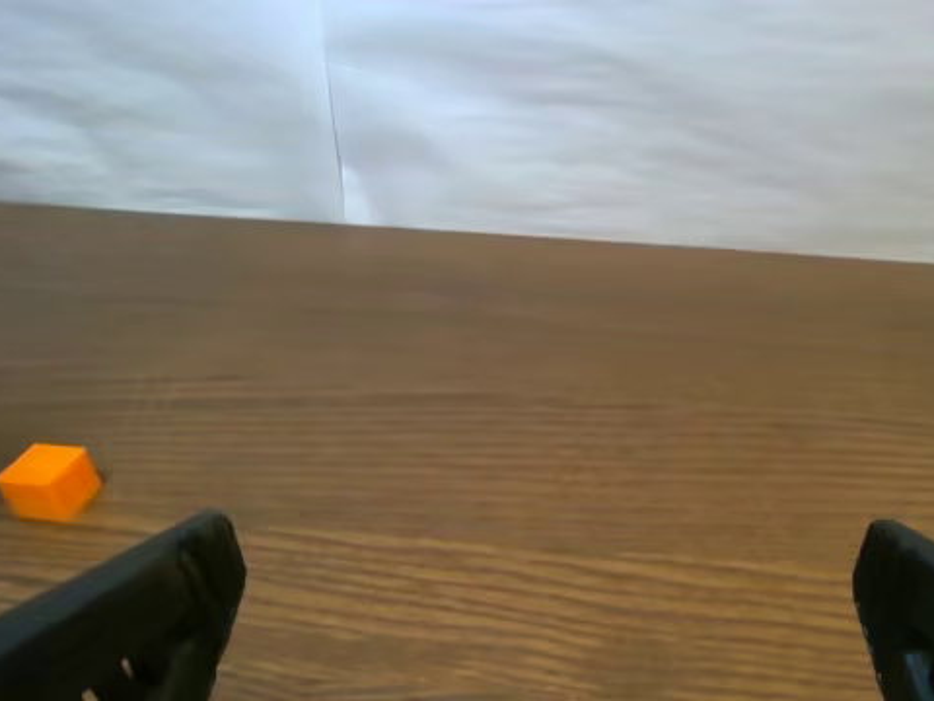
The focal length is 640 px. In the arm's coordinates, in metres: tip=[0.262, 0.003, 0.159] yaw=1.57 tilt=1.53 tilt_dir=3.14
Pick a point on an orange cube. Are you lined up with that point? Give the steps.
Orange cube: pixel (49, 479)
Going straight down, the gripper lands: below the picture
Offset right in the picture ~ -0.237 m
Offset up in the picture ~ 0.158 m
Picture right, in the arm's axes = (cos(yaw), sin(yaw)) = (cos(1.57), sin(1.57)) = (0.001, 1.000)
Picture up, in the arm's axes = (-sin(yaw), cos(yaw)) = (-1.000, 0.001)
Move = offset right * picture right + offset up * picture up = -0.237 * (0.001, 1.000) + 0.158 * (-1.000, 0.001) = (-0.158, -0.237) m
Target = tip + move = (0.262, 0.003) + (-0.158, -0.237) = (0.104, -0.234) m
Distance to move = sqrt((-0.158)**2 + (-0.237)**2) = 0.285 m
Lined up (within 0.02 m)? 0.285 >= 0.02, so no
